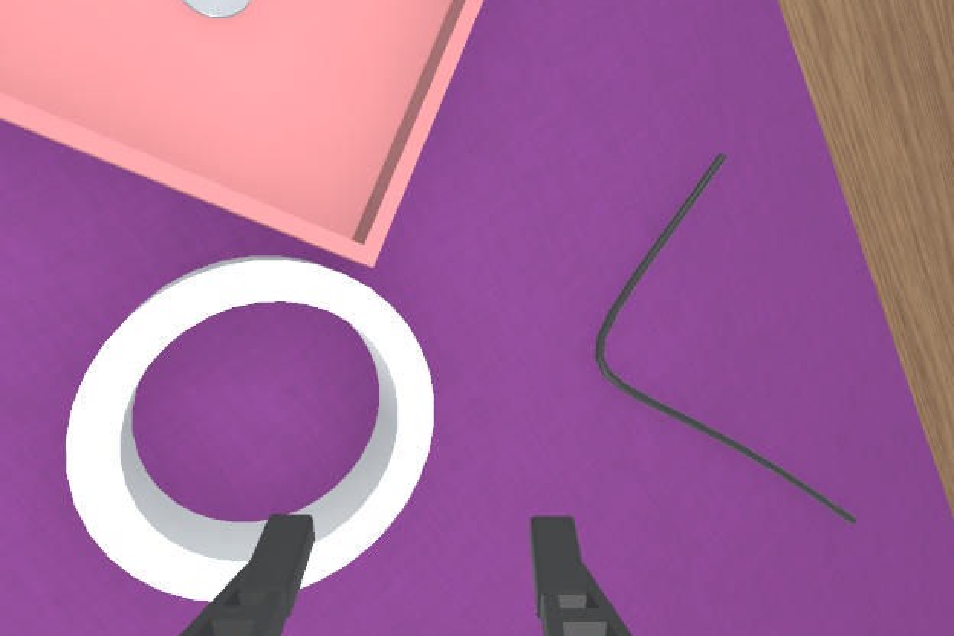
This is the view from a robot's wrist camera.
jaw alignment to the roll of tape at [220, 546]	0.065 m left, then 0.052 m down
the tray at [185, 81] forward distance from tips along the gripper's axis	0.094 m
fingertip distance (the surface at [16, 43])	0.164 m
the tray above/below tool axis (wrist cam)	0.076 m up
Vertical direction from the gripper's centerline to the surface at [678, 106] in wrist view	up
gripper line to the surface at [639, 101], vertical (wrist cam)	0.063 m up
side shift to align with the surface at [678, 106]	0.098 m right
